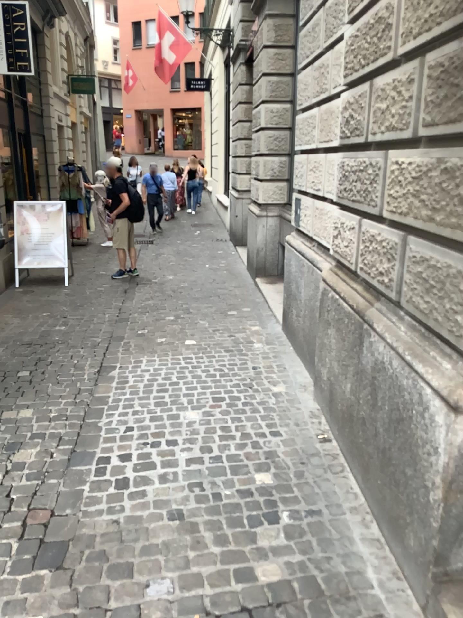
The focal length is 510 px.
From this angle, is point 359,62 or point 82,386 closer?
point 359,62

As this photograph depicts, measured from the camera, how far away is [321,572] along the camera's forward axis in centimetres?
191

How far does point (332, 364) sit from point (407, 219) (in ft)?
4.09

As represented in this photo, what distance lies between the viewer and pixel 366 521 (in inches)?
85.3

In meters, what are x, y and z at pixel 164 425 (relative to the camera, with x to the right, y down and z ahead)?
(-0.40, 0.74, 3.05)

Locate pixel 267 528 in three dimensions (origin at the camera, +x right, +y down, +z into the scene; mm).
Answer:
(159, 965, 2160)

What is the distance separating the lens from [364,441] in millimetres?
2318

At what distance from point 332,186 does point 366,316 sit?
1.07m

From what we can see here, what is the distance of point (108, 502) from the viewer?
235 cm

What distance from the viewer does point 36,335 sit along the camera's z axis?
4.70 meters

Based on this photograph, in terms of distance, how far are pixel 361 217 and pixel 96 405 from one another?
2043 mm

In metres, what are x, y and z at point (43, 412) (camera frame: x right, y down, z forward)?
(-1.19, 0.70, 3.22)

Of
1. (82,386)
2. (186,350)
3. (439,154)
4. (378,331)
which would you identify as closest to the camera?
(439,154)

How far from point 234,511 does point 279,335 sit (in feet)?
8.25

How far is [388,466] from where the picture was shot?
204 centimetres

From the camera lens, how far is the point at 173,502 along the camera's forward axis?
7.66 ft

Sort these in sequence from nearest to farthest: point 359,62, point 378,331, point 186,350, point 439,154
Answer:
point 439,154
point 378,331
point 359,62
point 186,350

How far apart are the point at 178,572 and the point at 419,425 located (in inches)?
41.6

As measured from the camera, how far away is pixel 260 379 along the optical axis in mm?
3713

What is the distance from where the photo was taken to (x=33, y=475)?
2.55m

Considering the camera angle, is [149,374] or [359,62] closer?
[359,62]

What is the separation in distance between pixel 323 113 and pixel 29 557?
3013 mm

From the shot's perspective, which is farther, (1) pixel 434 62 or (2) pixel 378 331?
(2) pixel 378 331
